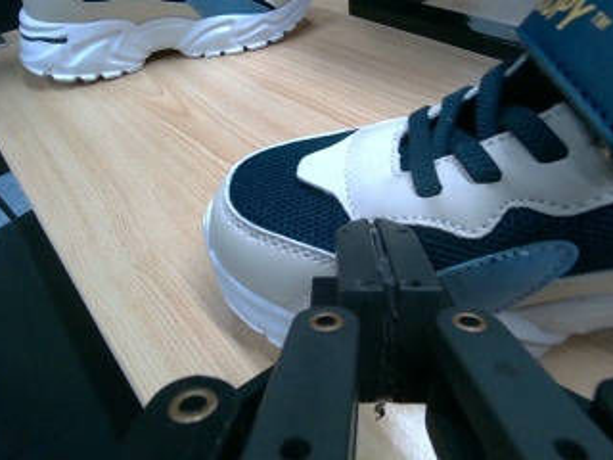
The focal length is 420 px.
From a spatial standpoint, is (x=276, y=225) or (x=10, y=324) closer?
(x=276, y=225)

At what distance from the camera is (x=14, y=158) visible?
0.258m

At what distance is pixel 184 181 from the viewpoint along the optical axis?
0.716 ft

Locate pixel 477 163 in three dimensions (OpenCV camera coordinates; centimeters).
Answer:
(4.8, -1.9, 11.3)

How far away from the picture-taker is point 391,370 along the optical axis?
76 millimetres

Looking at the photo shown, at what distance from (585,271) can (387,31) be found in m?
0.277

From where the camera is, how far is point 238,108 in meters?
0.266

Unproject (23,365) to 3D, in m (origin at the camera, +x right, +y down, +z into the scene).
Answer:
(-0.152, 0.073, 0.235)

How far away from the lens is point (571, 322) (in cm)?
12.5

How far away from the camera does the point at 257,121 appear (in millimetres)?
252

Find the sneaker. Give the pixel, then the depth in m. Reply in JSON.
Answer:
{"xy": [506, 202], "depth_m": 0.110}

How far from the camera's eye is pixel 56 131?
0.899 ft

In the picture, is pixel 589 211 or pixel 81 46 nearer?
pixel 589 211

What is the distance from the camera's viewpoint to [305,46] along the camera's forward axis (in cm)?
32.4

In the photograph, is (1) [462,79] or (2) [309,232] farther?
(1) [462,79]

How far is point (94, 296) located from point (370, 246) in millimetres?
129

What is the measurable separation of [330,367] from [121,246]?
158 mm

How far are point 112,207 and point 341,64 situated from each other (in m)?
0.182
